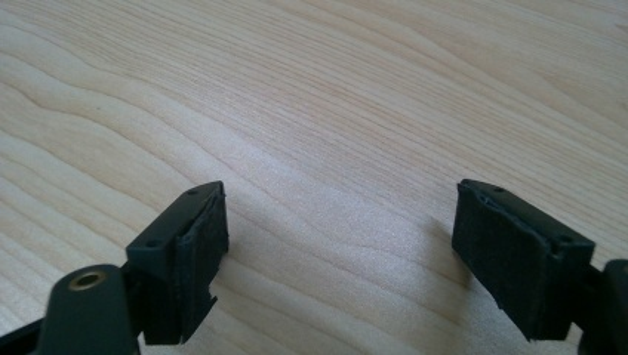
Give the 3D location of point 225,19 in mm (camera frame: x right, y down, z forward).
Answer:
(-44, -79, 162)

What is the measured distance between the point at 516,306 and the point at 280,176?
7.9 centimetres

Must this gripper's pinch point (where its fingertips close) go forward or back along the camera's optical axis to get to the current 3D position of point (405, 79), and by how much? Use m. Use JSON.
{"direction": "forward", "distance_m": 0.029}

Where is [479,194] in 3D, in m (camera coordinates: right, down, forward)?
(0.041, 0.004, 0.080)

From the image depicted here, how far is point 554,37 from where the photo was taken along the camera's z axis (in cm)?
15.6

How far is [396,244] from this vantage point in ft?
0.34

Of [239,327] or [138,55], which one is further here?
[138,55]

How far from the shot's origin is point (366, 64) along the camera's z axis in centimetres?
14.6

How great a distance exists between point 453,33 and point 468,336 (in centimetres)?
13.6

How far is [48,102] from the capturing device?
13.4 centimetres

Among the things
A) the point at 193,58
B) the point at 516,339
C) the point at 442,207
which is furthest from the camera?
the point at 193,58

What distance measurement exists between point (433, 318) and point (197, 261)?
0.227 feet

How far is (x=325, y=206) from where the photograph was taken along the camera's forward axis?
0.364ft

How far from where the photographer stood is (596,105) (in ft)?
0.44

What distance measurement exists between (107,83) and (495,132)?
16.4cm

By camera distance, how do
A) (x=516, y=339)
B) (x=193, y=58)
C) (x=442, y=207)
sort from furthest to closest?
(x=193, y=58), (x=442, y=207), (x=516, y=339)

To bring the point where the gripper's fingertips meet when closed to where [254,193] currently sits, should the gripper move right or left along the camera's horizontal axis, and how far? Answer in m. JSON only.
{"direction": "left", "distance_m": 0.030}

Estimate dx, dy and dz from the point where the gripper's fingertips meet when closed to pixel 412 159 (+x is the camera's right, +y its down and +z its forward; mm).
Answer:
(28, -13, 8)

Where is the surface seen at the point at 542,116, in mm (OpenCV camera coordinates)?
(94, -25, 131)

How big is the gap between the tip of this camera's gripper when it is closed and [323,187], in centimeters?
0.6

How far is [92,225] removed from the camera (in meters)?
0.11

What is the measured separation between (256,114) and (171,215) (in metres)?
0.07

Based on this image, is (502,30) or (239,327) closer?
(239,327)

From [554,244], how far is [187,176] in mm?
108

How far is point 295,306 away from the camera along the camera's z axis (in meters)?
0.10

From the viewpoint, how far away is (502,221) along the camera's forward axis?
72 millimetres

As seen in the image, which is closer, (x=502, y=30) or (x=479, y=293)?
(x=479, y=293)
